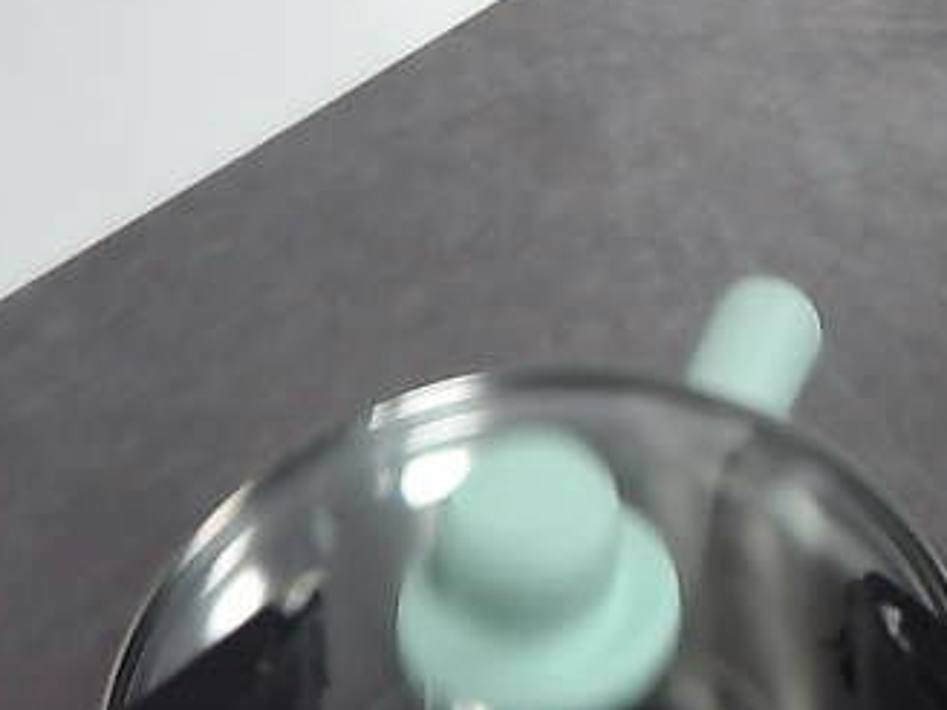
**Report the distance the lid at x=538, y=581 lies ahead of the fingertips along the gripper's heading. Roughly is fine. Say it as you would aloud.**
eight centimetres

